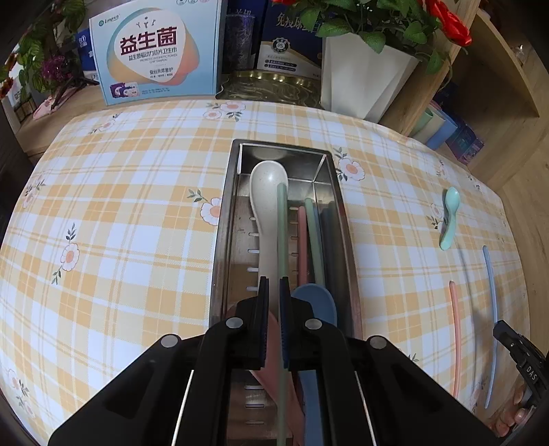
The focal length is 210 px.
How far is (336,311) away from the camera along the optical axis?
13.5cm

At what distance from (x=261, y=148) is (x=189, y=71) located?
28.0cm

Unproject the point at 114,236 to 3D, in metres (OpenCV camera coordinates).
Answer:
(-0.150, 0.008, 0.158)

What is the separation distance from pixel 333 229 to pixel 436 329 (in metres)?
0.177

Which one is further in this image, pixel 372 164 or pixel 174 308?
pixel 372 164

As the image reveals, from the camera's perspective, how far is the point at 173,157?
215 mm

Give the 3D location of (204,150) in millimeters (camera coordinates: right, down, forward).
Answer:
(-80, -91, 227)

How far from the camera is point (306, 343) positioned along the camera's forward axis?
7.0 cm

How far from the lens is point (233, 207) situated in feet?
0.537

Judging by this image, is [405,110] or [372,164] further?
[405,110]

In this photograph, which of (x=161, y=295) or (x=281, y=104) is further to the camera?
(x=281, y=104)

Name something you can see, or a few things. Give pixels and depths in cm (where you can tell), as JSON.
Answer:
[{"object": "tray", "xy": [220, 240], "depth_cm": 13.5}, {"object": "green chopstick", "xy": [281, 233]}]

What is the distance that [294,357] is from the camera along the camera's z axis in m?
0.063

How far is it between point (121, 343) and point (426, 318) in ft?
0.960

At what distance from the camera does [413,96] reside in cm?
25.9

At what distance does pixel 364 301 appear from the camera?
171mm

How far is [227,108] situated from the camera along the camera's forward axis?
28.0 cm

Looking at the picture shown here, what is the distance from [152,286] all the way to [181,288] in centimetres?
2.6
